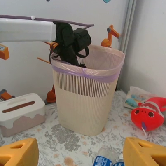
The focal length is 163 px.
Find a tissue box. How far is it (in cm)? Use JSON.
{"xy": [17, 111], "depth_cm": 62.3}
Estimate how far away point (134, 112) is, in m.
0.694
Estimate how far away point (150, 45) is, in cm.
79.5
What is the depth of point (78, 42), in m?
0.540
